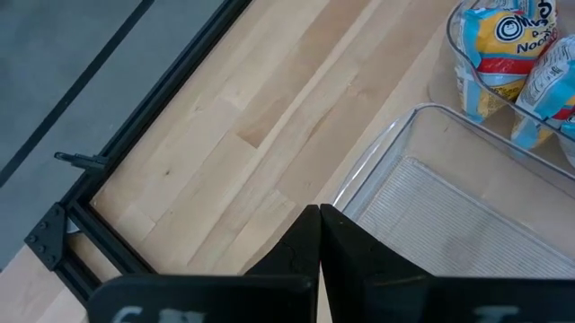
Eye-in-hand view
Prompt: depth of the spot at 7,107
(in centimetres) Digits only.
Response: 150.1

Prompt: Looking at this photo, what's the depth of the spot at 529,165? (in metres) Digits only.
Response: 0.301

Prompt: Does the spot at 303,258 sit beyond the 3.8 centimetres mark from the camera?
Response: Yes.

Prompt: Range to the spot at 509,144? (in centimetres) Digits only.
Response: 30.0

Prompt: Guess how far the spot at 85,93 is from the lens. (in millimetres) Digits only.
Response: 1427

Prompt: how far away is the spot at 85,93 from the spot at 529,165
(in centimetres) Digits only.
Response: 172.9

